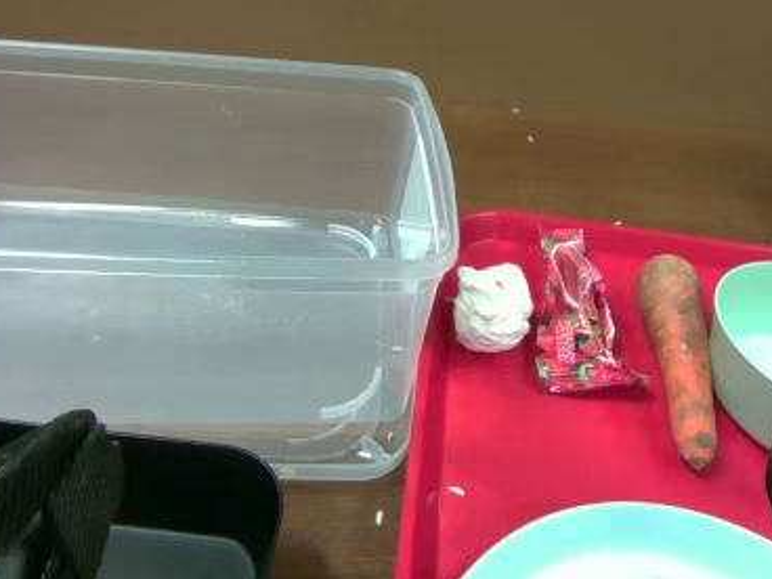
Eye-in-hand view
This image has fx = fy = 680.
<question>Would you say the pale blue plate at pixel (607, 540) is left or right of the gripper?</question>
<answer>I'd say right.</answer>
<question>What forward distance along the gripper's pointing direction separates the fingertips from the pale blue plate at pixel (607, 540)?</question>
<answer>10.2 centimeters or so.</answer>
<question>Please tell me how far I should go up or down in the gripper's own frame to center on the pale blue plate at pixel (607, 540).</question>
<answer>You'd move 15.2 centimeters down.</answer>
